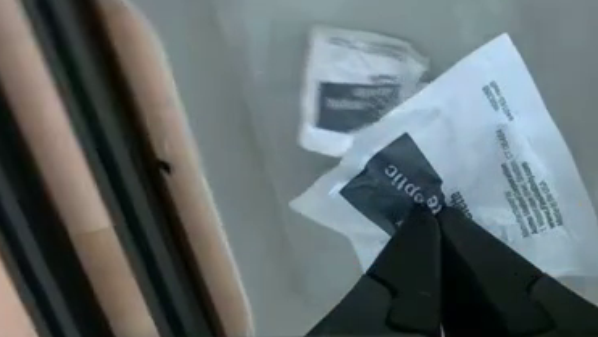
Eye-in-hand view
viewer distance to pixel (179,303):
10.0in
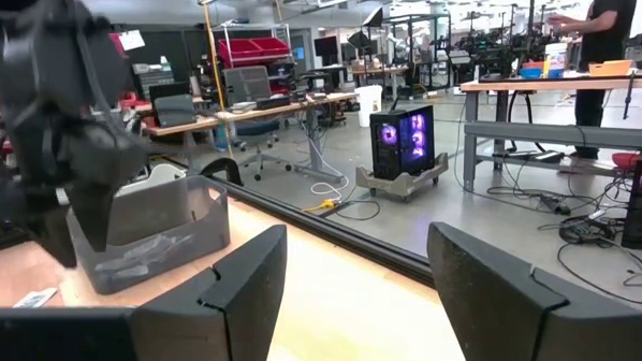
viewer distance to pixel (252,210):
25.0in
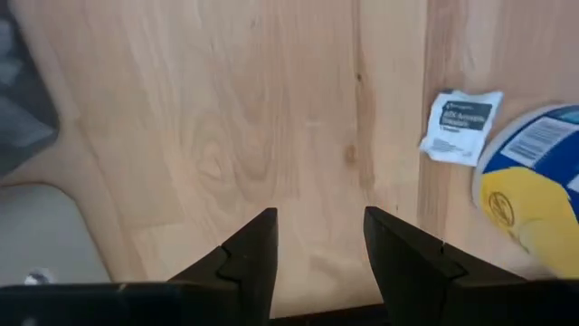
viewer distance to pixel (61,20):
6.8in
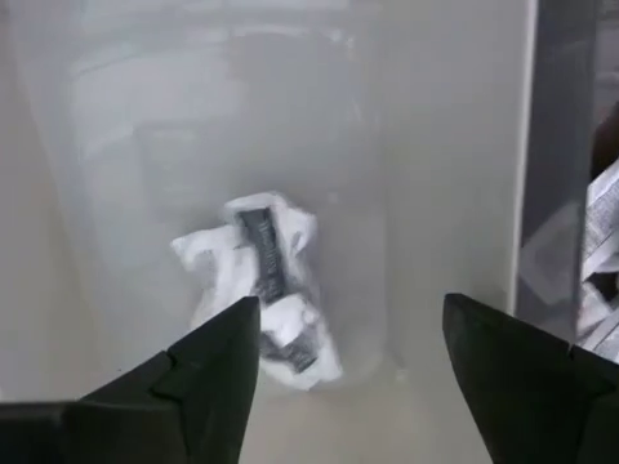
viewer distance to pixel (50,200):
5.9in
